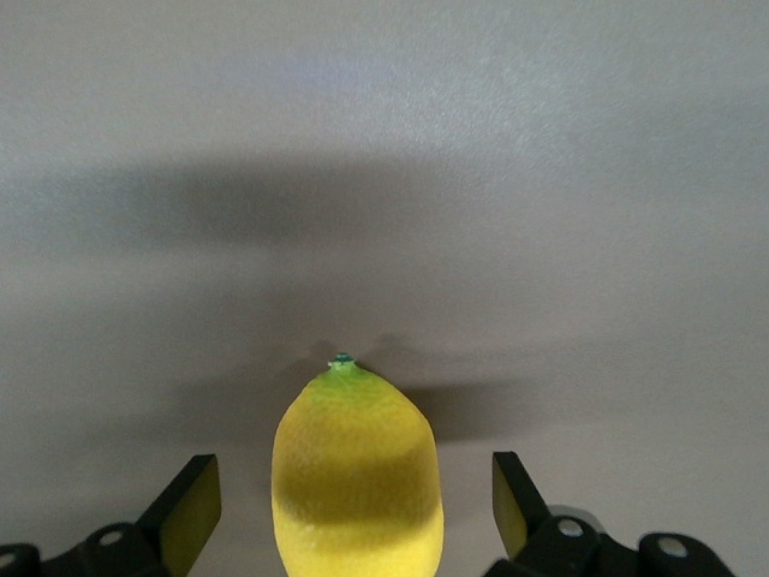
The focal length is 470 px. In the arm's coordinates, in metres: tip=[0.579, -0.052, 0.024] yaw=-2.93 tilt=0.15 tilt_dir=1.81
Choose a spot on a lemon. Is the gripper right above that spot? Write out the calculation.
Lemon: pixel (358, 473)
Going straight down, the gripper lands at: (356, 459)
Offset right in the picture: about 0.002 m
Offset up in the picture: about 0.010 m (as if seen from straight overhead; perspective puts the point's pixel below the landing spot)
Picture right, in the arm's axes = (cos(yaw), sin(yaw)) = (cos(-2.93), sin(-2.93)) = (-0.978, -0.210)
Picture up, in the arm's axes = (-sin(yaw), cos(yaw)) = (0.210, -0.978)
Move = offset right * picture right + offset up * picture up = 0.002 * (-0.978, -0.210) + 0.010 * (0.210, -0.978) = (0.000, -0.010) m
Goal = tip + move = (0.579, -0.052) + (0.000, -0.010) = (0.579, -0.062) m
Distance to move = sqrt(0.000^2 + (-0.010)^2) = 0.010 m
Lined up (within 0.02 m)? 0.010 < 0.02, so yes
